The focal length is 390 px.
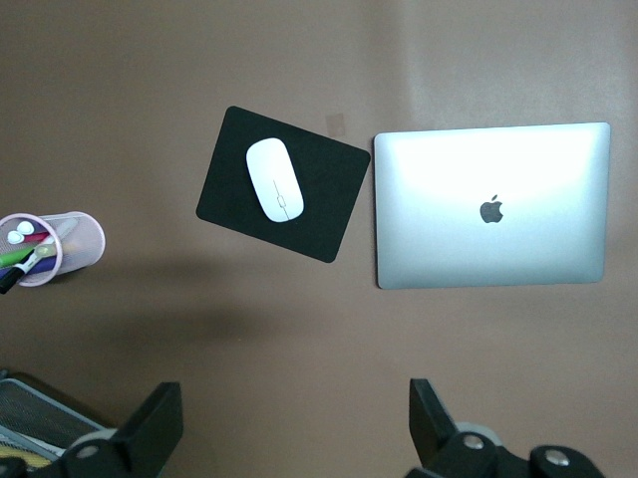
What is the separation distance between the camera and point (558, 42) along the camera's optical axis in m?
0.49

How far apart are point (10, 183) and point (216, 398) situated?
43.3 centimetres

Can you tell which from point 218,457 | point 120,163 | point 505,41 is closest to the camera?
point 505,41

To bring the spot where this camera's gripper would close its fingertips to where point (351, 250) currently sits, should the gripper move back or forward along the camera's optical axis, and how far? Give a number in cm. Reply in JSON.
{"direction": "forward", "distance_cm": 37.2}

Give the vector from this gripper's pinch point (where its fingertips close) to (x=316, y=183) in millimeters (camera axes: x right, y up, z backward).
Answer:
(3, 143, -362)

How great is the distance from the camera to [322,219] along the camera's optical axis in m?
0.53

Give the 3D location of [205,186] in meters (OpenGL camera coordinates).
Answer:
(-0.161, 0.079, -0.536)

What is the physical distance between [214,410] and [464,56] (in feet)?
2.00

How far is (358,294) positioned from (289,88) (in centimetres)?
29.5

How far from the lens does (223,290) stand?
554 mm

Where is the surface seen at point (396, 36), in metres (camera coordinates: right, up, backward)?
(0.096, 0.268, -0.496)

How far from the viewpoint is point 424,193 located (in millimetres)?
514

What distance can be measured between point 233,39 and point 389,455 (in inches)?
24.81

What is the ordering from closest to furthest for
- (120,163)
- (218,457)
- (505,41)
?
(505,41) → (120,163) → (218,457)

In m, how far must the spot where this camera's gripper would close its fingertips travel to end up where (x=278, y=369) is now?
0.42

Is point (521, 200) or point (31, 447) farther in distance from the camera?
point (31, 447)

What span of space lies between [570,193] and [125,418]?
0.72 m

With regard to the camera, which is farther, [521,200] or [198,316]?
[198,316]

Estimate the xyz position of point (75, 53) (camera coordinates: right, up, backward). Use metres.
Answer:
(-0.337, 0.259, -0.522)

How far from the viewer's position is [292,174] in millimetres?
509

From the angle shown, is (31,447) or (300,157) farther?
(31,447)

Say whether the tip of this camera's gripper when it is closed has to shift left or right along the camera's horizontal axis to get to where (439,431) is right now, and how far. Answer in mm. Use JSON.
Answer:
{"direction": "right", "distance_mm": 45}

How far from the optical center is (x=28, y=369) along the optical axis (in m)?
0.59

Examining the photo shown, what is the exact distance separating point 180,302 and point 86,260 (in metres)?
0.14

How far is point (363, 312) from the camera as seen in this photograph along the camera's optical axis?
547 mm

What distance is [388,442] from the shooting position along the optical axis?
571mm

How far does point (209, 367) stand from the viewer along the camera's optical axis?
57.1 centimetres
